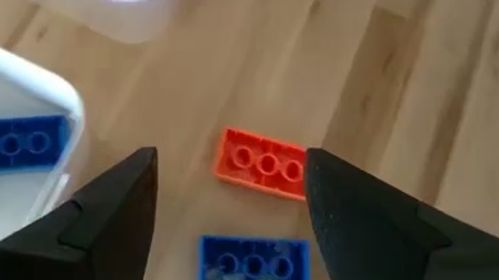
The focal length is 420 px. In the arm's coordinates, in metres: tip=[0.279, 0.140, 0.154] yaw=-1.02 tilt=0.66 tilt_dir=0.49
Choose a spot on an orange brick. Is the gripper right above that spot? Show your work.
Orange brick: pixel (264, 161)
Going straight down, the gripper lands at: (204, 204)
Error right in the picture ≈ 0.038 m
Error up in the picture ≈ 0.026 m
Picture right, in the arm's axes = (cos(yaw), sin(yaw)) = (cos(-1.02), sin(-1.02)) = (0.523, -0.852)
Picture up, in the arm's axes = (-sin(yaw), cos(yaw)) = (0.852, 0.523)
Move = error right × picture right + error up × picture up = 0.038 × (0.523, -0.852) + 0.026 × (0.852, 0.523) = (0.042, -0.019) m
Goal = tip + move = (0.279, 0.140) + (0.042, -0.019) = (0.321, 0.121) m
Distance to move = √(0.042² + (-0.019)²) = 0.046 m
Lined up (within 0.02 m)? 0.046 ≥ 0.02, so no
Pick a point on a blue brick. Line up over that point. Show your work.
Blue brick: pixel (253, 265)
Going straight down, the gripper lands at: (204, 204)
Error right in the picture ≈ 0.028 m
Error up in the picture ≈ -0.036 m
Picture right, in the arm's axes = (cos(yaw), sin(yaw)) = (cos(-1.02), sin(-1.02)) = (0.523, -0.852)
Picture up, in the arm's axes = (-sin(yaw), cos(yaw)) = (0.852, 0.523)
Move = error right × picture right + error up × picture up = 0.028 × (0.523, -0.852) + (-0.036) × (0.852, 0.523) = (-0.016, -0.043) m
Goal = tip + move = (0.279, 0.140) + (-0.016, -0.043) = (0.263, 0.097) m
Distance to move = √((-0.016)² + (-0.043)²) = 0.046 m
Lined up already (within 0.02 m)? 0.046 ≥ 0.02, so no
